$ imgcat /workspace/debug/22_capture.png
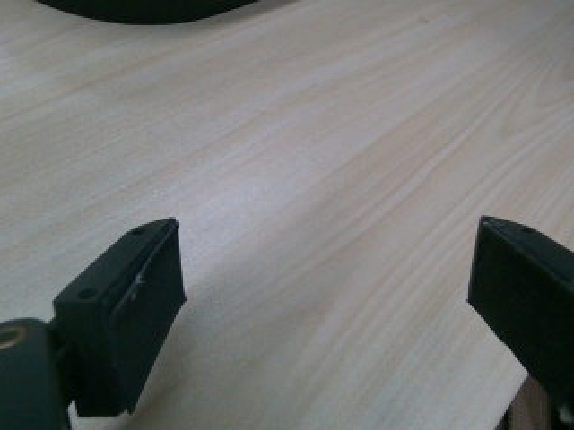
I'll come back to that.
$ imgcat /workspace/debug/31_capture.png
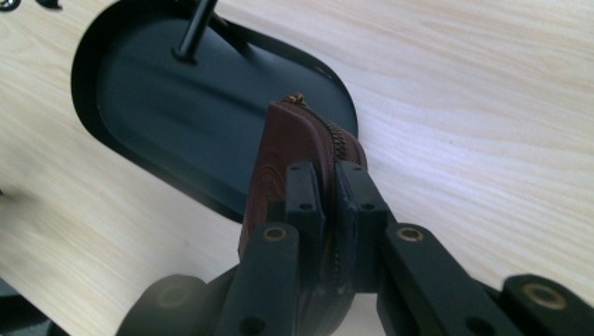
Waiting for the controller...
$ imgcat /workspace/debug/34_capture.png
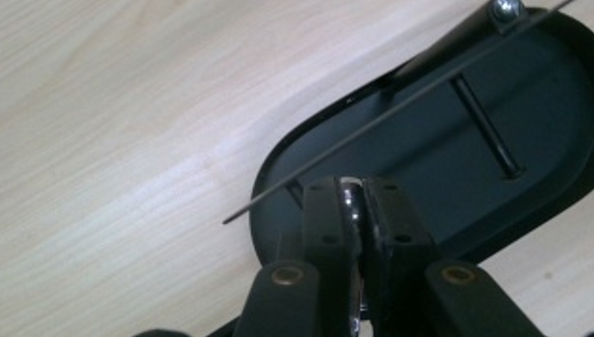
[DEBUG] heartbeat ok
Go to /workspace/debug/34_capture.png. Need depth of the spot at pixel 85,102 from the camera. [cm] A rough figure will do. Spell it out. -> thirty-two centimetres
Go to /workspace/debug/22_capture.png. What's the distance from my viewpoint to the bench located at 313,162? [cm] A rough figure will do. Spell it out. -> sixteen centimetres
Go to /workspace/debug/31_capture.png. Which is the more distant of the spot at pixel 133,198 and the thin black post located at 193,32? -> the spot at pixel 133,198
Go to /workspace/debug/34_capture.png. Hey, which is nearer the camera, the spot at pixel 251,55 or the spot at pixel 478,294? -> the spot at pixel 478,294
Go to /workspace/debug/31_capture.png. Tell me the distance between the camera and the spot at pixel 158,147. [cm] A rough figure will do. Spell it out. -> thirty-one centimetres
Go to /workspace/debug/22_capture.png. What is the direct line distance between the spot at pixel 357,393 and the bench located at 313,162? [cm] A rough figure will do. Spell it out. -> nine centimetres
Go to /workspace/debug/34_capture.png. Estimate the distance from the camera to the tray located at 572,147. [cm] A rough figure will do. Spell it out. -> thirty-one centimetres
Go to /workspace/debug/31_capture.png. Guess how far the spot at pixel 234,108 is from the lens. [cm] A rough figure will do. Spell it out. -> twenty-nine centimetres
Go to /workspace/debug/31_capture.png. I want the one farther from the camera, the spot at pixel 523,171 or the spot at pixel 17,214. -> the spot at pixel 17,214
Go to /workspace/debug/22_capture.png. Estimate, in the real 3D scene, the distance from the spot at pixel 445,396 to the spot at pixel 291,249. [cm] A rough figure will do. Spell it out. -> seven centimetres
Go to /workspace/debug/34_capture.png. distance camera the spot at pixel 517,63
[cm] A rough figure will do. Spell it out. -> thirty-two centimetres
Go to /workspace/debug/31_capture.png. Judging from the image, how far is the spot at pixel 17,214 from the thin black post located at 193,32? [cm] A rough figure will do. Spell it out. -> thirty-two centimetres
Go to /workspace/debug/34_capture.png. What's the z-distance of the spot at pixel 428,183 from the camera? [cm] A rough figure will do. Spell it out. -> thirty-one centimetres
